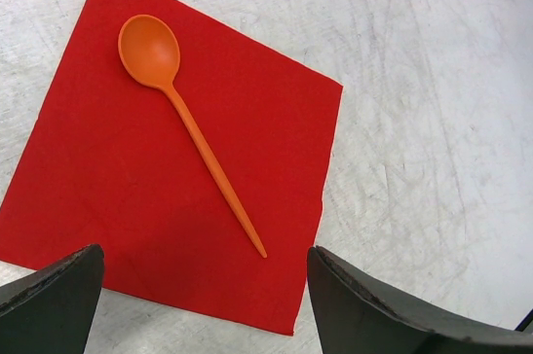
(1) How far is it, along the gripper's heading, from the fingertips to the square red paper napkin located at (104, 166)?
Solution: 3.4 inches.
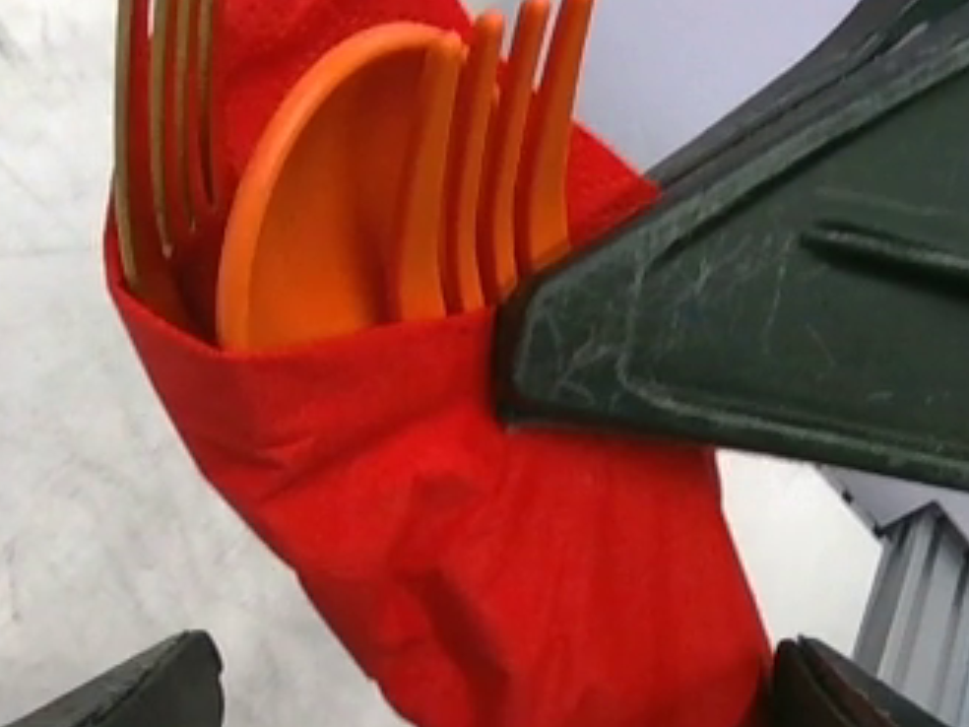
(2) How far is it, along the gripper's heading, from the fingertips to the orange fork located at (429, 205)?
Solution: 0.3 inches.
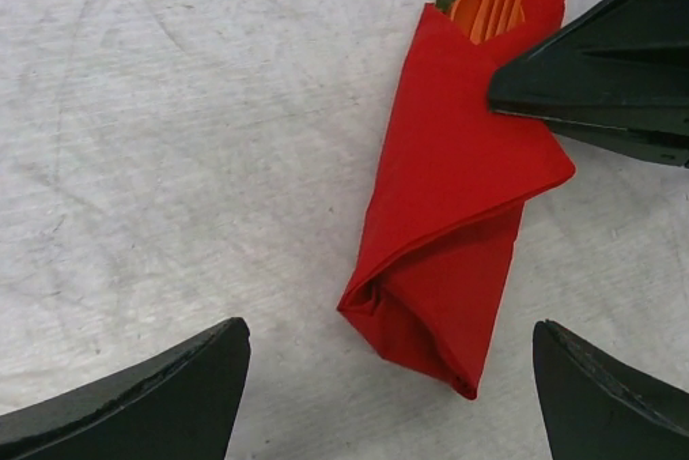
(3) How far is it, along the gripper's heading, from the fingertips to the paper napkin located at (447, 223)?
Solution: 1.8 inches.
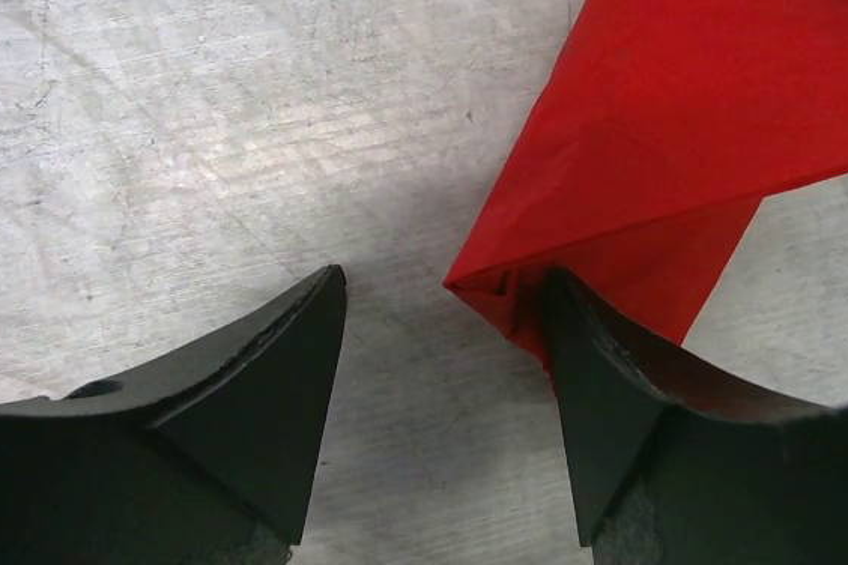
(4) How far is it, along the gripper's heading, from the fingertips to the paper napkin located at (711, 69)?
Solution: 0.7 inches.
